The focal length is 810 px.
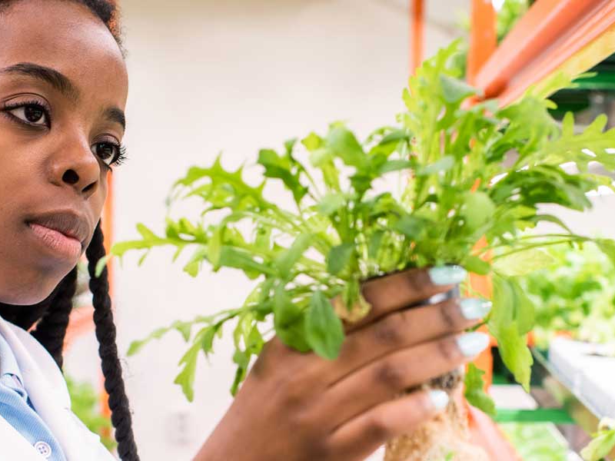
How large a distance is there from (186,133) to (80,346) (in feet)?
4.96

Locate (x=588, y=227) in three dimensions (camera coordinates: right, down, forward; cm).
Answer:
(228, -2, 658)

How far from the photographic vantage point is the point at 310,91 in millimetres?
5352

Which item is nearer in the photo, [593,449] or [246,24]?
[593,449]

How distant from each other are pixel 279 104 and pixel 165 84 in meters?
0.75

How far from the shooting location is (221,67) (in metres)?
5.31

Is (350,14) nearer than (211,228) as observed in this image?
No

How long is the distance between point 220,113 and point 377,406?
4651 millimetres

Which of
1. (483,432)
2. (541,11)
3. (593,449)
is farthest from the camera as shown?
(483,432)

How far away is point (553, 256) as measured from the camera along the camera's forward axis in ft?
3.00

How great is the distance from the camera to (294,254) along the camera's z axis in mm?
744

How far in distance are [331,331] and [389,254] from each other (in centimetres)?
16

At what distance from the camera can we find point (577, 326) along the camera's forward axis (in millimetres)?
2923

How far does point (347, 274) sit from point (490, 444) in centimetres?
130

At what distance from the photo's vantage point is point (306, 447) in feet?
2.58

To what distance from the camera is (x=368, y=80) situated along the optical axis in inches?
211

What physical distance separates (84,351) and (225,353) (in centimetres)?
89

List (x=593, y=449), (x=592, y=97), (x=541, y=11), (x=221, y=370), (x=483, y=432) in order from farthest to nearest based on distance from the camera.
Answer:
(x=221, y=370) > (x=592, y=97) > (x=483, y=432) > (x=541, y=11) > (x=593, y=449)

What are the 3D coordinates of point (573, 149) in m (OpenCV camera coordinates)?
(0.26, -0.08, 0.79)

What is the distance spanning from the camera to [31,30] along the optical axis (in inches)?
33.1

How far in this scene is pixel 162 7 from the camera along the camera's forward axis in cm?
528

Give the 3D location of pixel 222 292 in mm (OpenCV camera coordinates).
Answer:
(-557, 406, 5312)

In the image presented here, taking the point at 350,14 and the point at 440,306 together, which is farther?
the point at 350,14
